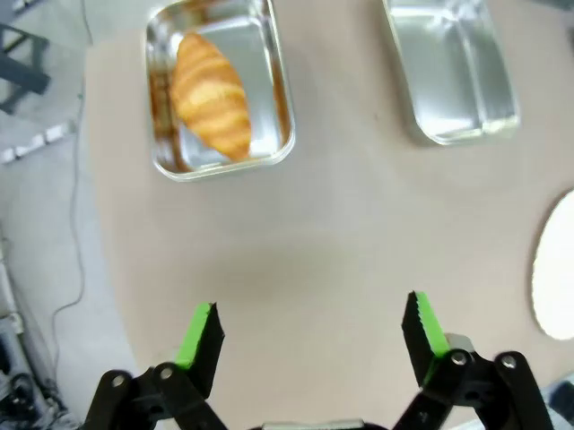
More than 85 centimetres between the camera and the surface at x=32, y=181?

yes

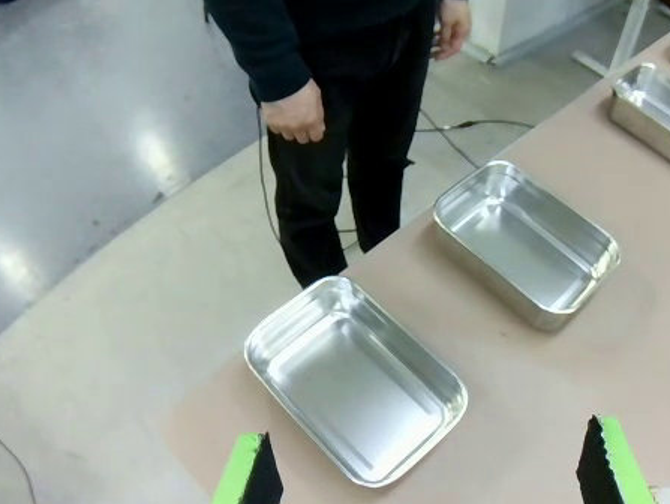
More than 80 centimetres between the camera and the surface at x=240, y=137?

yes

